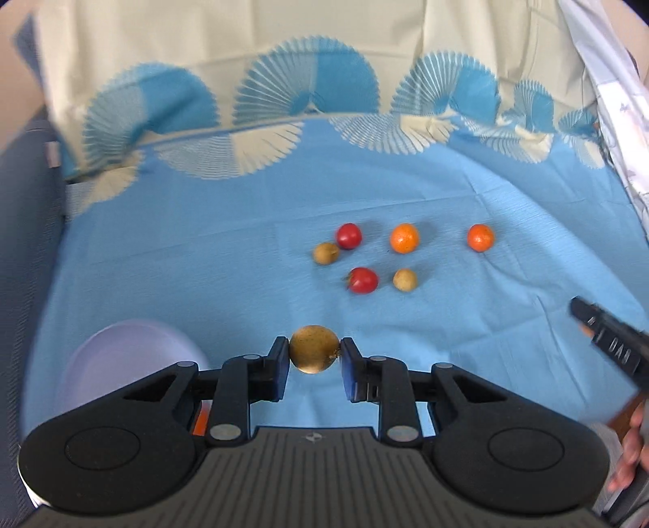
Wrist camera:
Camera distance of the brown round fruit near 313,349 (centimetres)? Its depth is about 13.6 cm.
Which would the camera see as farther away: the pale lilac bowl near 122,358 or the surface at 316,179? My answer is the surface at 316,179.
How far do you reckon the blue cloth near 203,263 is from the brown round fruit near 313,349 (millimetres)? approx 257 mm
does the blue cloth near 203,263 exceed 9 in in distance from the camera Yes
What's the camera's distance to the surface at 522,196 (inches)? Its depth is about 15.1 in.
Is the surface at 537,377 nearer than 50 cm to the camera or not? Yes
